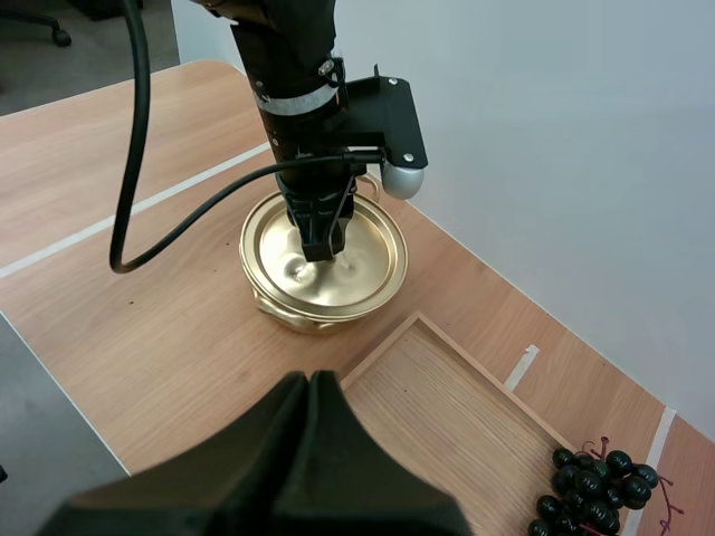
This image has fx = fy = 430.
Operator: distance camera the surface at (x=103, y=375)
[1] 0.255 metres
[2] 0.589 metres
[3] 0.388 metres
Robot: 3
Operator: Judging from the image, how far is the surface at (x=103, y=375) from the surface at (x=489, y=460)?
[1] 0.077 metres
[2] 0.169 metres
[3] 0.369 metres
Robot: 3
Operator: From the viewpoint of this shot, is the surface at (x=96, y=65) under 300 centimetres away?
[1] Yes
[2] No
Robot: 1
